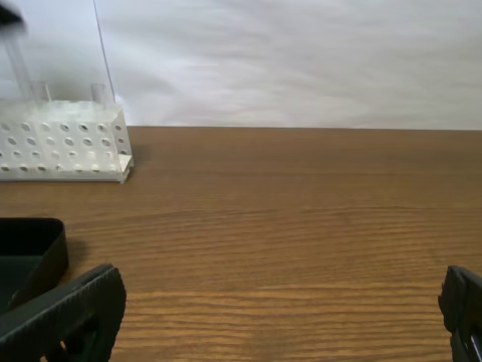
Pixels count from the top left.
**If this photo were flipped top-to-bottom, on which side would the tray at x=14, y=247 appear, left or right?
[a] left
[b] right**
[a]

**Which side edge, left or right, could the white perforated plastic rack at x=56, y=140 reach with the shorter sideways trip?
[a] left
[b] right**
[a]

